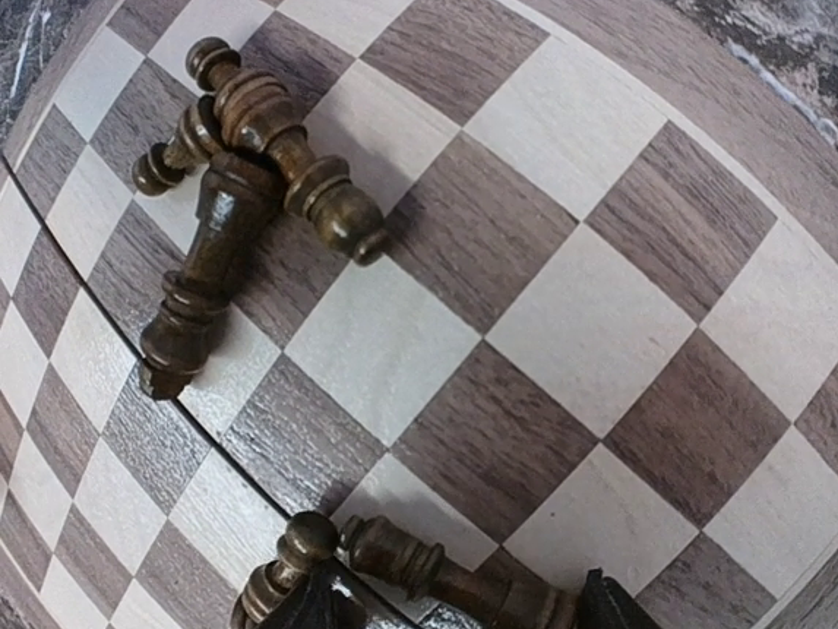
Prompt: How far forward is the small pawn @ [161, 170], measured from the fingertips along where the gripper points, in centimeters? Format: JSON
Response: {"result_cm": 4.2}

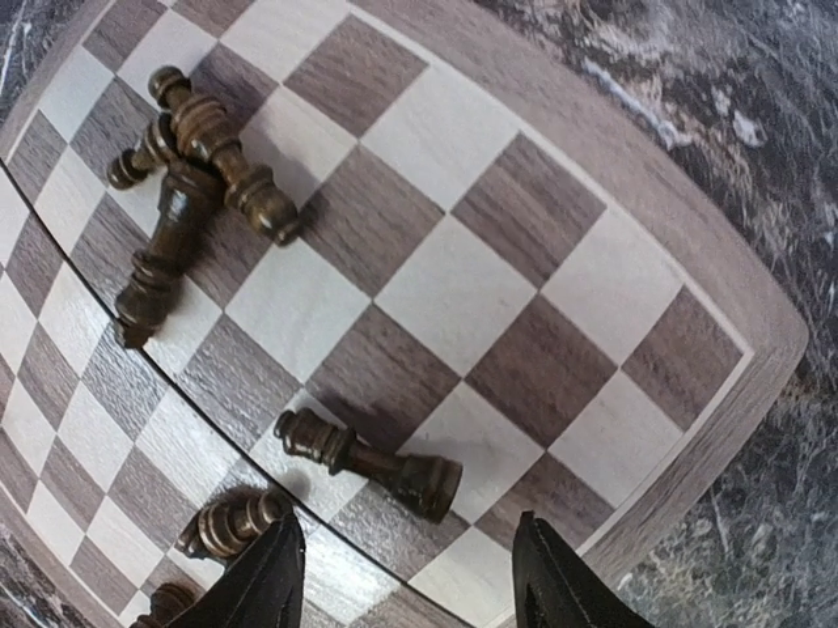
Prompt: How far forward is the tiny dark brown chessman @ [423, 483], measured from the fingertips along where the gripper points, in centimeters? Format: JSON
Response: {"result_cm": 1.6}

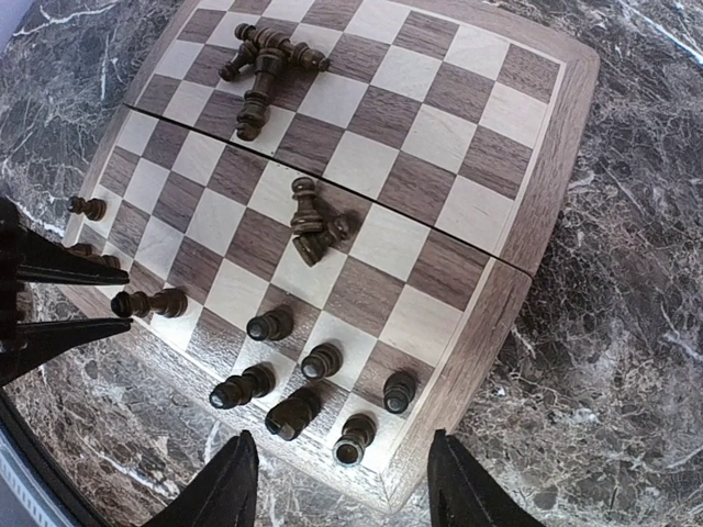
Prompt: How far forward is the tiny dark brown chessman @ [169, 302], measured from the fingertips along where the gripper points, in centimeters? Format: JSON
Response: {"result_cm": 9.9}

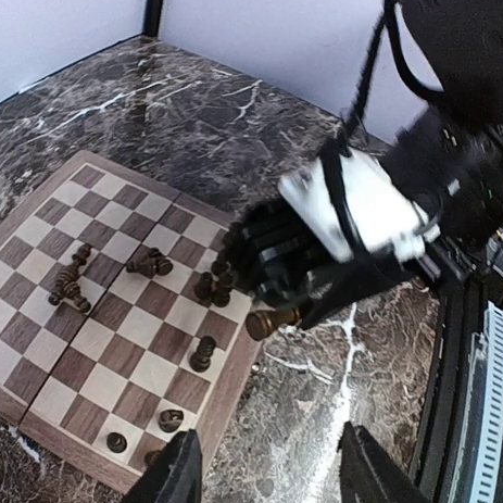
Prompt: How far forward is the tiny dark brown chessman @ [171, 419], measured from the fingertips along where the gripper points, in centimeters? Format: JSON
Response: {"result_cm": 11.3}

